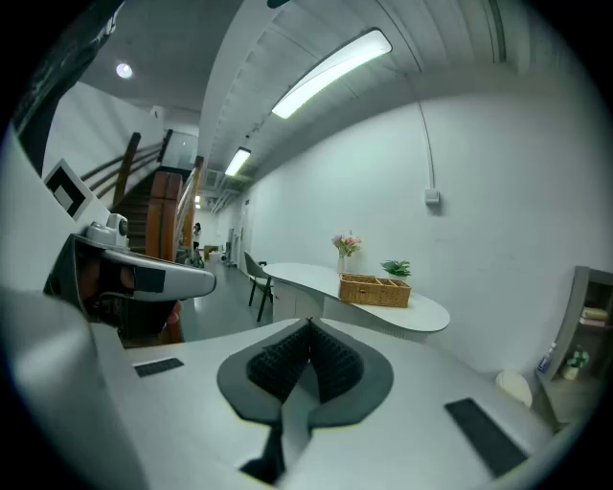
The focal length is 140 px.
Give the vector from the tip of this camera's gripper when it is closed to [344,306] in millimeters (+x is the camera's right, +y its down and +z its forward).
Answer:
(166, 226, 548)

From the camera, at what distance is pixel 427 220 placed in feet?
2.545

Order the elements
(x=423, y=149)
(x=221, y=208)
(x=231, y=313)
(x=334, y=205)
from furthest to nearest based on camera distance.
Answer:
(x=221, y=208) → (x=231, y=313) → (x=334, y=205) → (x=423, y=149)

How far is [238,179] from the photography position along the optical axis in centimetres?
348.8

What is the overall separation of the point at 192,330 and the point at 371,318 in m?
1.715

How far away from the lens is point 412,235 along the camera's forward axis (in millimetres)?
850

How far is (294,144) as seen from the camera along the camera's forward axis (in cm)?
203.7

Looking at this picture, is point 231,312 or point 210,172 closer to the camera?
point 231,312

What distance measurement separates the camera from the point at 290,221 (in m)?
1.943

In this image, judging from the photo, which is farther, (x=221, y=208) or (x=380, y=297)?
(x=221, y=208)

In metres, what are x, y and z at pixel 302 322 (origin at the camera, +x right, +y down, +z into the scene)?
(-0.007, 0.055, 0.102)

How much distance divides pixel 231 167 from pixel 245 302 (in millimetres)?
2671

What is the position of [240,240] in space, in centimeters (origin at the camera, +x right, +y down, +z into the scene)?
(-194.8, -20.7, 380.5)

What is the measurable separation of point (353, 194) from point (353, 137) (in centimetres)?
63.4

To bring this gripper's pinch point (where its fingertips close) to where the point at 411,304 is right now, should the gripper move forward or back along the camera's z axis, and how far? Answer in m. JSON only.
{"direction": "forward", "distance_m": 0.472}

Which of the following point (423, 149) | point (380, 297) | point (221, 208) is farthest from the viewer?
point (221, 208)

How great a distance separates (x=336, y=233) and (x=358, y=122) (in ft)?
3.876

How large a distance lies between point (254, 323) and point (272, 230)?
4.715 feet

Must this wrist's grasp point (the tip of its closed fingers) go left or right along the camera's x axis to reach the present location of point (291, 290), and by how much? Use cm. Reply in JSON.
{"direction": "left", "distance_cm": 12.2}

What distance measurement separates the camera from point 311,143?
1705mm

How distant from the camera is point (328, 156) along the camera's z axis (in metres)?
1.468

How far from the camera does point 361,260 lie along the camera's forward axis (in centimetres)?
113.4

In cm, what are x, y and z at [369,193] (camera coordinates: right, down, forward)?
(47.6, -44.5, 110.0)

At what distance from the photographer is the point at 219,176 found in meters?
3.330

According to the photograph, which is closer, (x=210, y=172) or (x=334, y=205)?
(x=334, y=205)

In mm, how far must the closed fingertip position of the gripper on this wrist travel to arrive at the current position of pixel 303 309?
922

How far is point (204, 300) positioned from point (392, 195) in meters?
2.627
